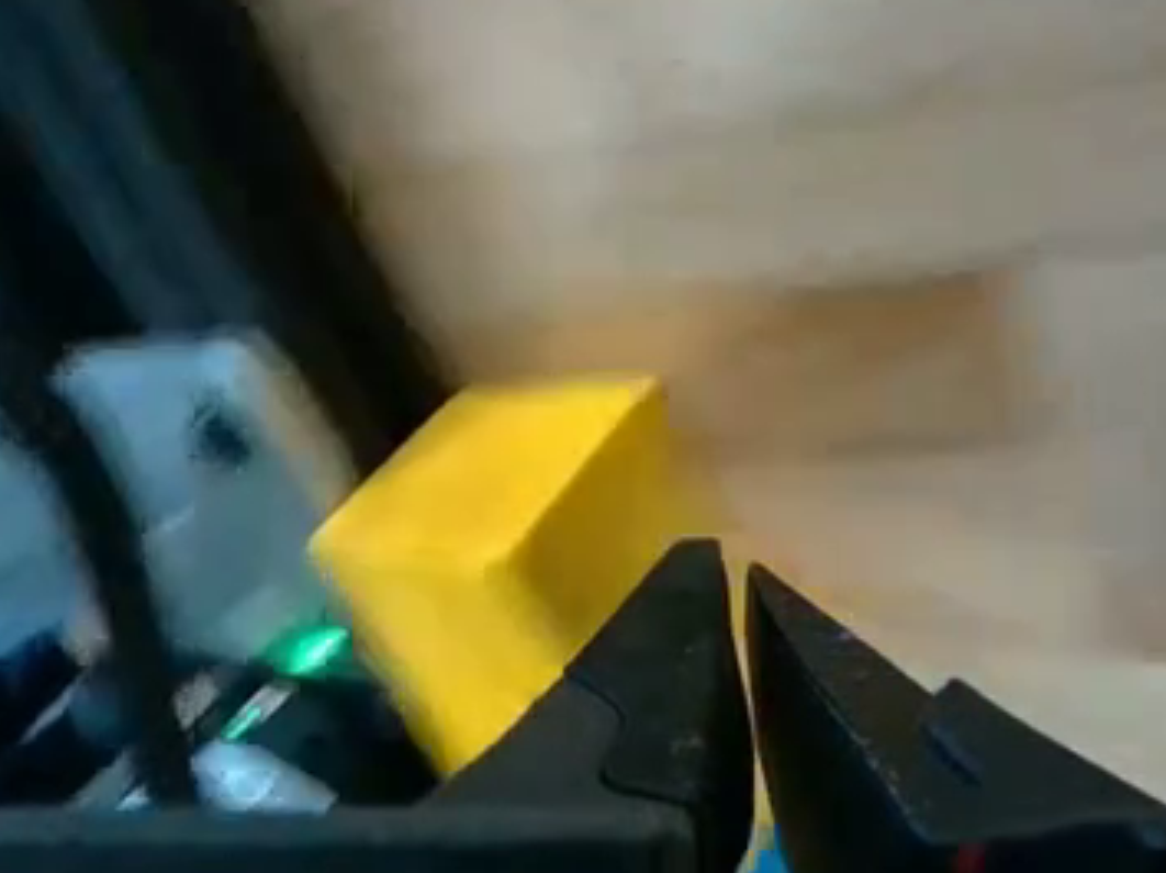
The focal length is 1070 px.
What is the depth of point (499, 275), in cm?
12.1
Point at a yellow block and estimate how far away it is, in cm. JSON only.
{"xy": [489, 548], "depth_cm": 9.9}
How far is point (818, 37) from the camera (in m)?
0.086
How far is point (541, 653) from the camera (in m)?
0.102
